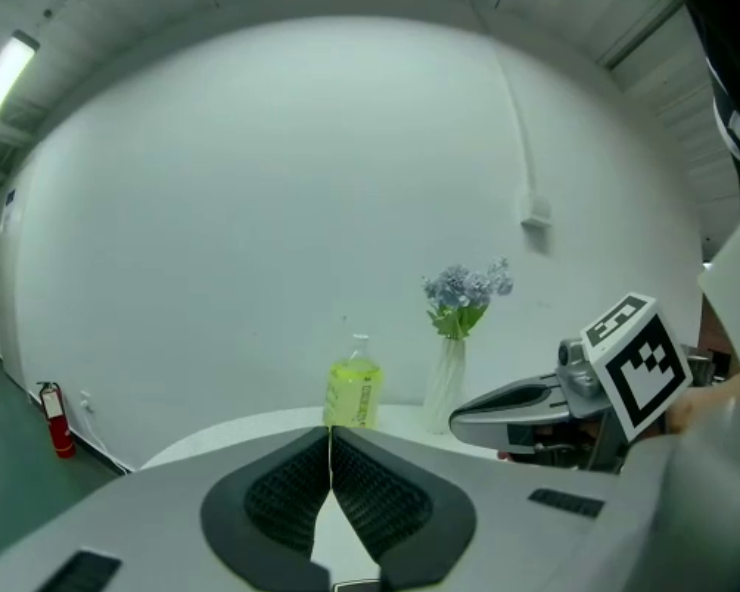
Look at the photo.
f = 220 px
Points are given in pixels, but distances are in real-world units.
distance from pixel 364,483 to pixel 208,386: 724 mm
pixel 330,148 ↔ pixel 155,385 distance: 987 mm
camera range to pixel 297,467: 66 mm
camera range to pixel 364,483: 68 mm
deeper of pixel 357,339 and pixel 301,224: pixel 301,224
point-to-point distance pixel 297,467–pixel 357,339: 339 mm
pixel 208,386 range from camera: 548 mm
